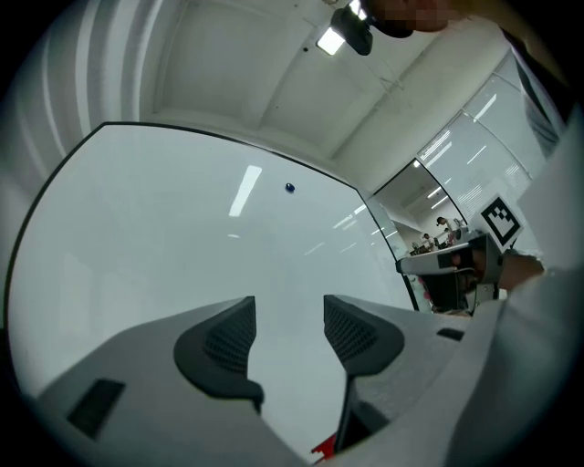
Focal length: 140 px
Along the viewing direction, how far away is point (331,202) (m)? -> ~0.509 m
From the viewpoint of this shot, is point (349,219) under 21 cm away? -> No
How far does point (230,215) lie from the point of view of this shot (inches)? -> ~10.0 in
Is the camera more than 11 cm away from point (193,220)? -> Yes
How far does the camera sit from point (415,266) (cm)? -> ~14.9 cm
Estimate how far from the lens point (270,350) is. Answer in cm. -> ~16.9 cm
